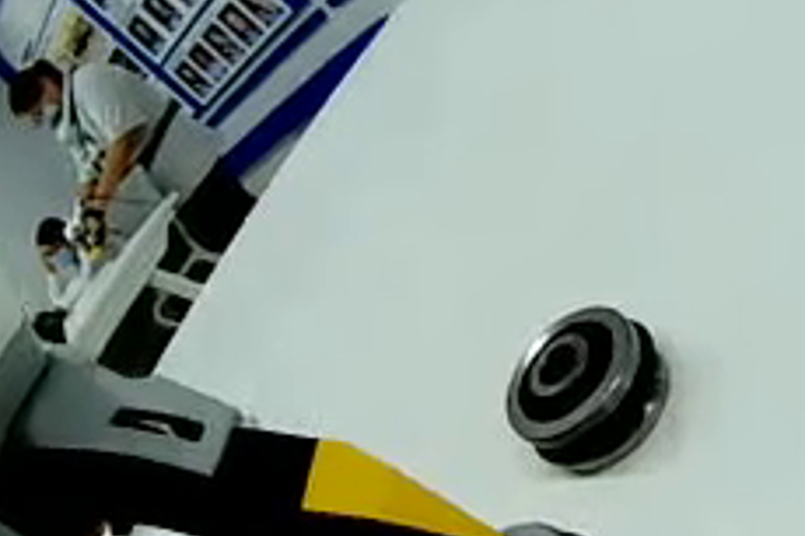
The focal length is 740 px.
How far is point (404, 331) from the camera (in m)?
0.325
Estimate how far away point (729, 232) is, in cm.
21.4
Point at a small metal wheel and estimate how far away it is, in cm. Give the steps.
Position in the image: (586, 394)
Edge pixels: (535, 449), (644, 326)
Span in pixels = √((644 − 535)² + (449 − 326)²) = 164 px
Physical span ≈ 4.2 cm
Distance = focal length × physical span / span in pixels = 740 × 4.2 / 164 = 19.0 cm
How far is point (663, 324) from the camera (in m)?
0.209
